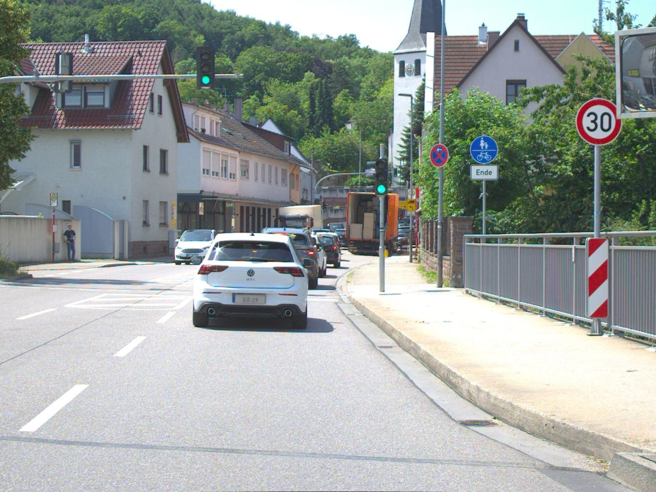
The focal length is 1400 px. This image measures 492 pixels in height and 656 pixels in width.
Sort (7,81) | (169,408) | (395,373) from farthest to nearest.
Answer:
1. (7,81)
2. (395,373)
3. (169,408)

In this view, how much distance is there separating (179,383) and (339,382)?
1580 millimetres

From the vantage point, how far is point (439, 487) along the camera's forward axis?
8.14 metres

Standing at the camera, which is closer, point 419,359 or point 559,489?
point 559,489

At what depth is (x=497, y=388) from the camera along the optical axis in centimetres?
1208

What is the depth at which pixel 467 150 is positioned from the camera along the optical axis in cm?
3668

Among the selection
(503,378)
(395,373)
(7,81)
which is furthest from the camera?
(7,81)

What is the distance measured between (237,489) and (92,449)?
5.76 feet

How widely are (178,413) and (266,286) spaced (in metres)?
9.28

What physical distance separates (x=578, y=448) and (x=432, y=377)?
4.99 m

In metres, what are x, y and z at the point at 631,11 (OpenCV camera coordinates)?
(7.71, -5.91, 35.70)

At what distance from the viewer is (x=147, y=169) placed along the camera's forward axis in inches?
2889

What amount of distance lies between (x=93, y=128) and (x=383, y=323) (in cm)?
5246

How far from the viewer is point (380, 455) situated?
9270 mm

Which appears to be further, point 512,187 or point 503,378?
point 512,187

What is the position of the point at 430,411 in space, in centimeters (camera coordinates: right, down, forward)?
(85, 136, 1164)

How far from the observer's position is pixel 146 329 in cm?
2041

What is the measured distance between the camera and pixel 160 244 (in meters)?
75.9

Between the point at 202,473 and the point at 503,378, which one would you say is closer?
the point at 202,473

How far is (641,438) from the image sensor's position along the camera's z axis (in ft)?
29.8

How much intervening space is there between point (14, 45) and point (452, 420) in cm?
3181

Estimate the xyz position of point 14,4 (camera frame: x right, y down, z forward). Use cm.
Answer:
(-926, -709, 4137)

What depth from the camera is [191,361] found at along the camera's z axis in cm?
1570
